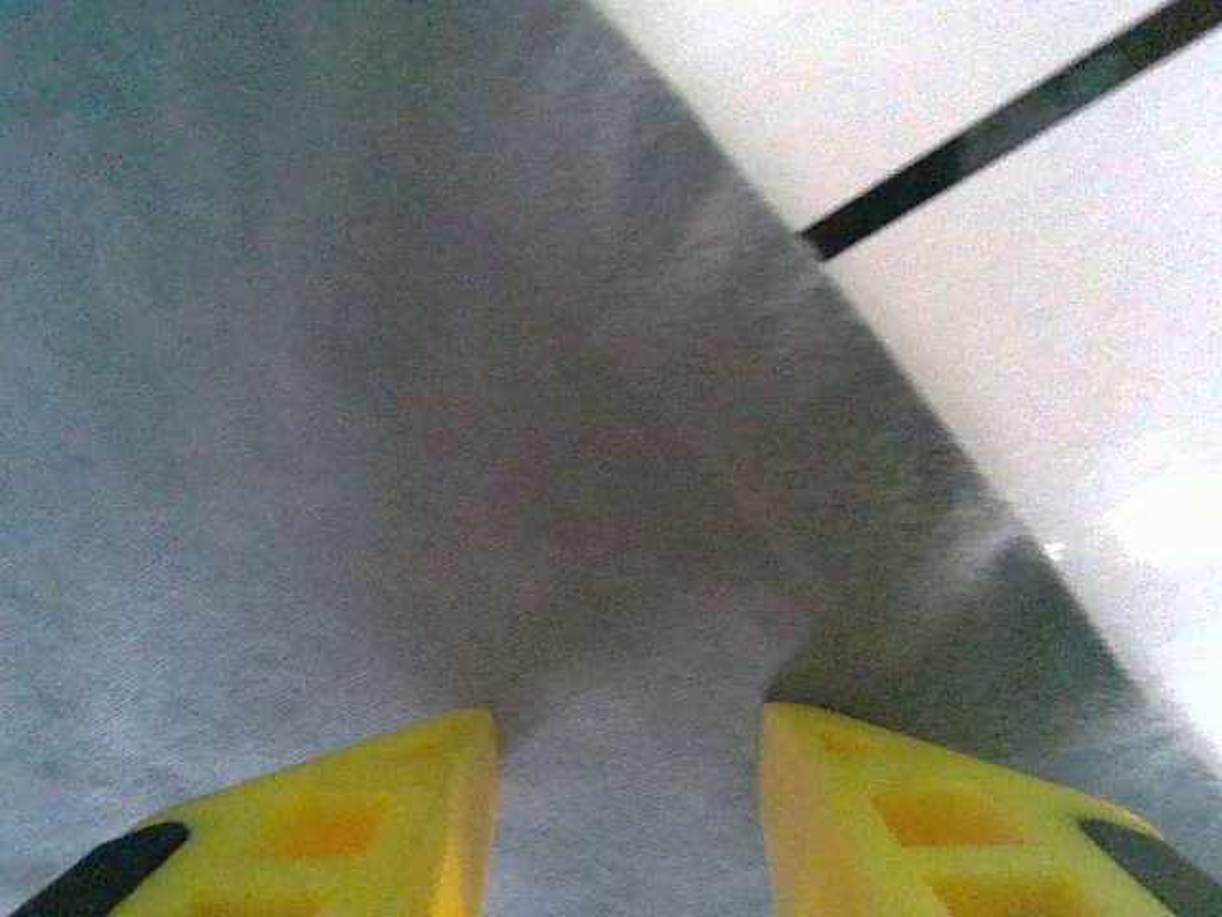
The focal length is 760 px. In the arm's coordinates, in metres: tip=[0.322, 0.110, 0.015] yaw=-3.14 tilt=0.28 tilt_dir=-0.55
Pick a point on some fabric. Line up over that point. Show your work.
Fabric: at (430, 390)
Spot straight below the gripper: (635, 720)
Gap right in the picture ~ -0.024 m
Gap up in the picture ~ 0.043 m
Picture right, in the arm's axes = (cos(yaw), sin(yaw)) = (cos(-3.14), sin(-3.14)) = (-1.000, -0.002)
Picture up, in the arm's axes = (-sin(yaw), cos(yaw)) = (0.002, -1.000)
Move = gap right * picture right + gap up * picture up = -0.024 * (-1.000, -0.002) + 0.043 * (0.002, -1.000) = (0.024, -0.043) m
Goal = tip + move = (0.322, 0.110) + (0.024, -0.043) = (0.346, 0.067) m
Distance to move = sqrt(0.024**2 + (-0.043)**2) = 0.049 m
Lined up before moving (within 0.02 m)? 0.049 >= 0.02, so no
